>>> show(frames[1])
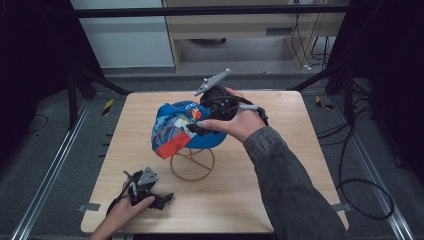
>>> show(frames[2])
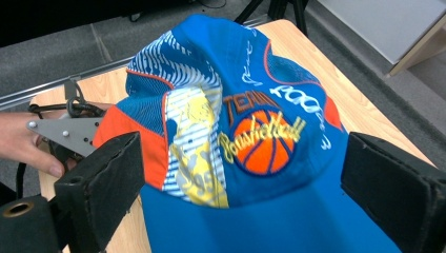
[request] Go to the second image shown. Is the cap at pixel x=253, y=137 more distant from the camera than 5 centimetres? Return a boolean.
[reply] True
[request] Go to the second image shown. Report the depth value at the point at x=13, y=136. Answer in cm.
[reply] 27.4 centimetres
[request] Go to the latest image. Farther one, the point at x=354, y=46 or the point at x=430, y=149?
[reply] The point at x=354, y=46
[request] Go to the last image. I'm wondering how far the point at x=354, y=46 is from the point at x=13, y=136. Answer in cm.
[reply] 166.4 centimetres
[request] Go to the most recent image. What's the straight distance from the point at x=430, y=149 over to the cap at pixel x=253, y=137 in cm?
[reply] 140.7 centimetres
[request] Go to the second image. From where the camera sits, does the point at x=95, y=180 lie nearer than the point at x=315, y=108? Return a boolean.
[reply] True
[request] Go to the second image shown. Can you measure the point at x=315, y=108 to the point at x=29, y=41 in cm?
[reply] 176.4 centimetres
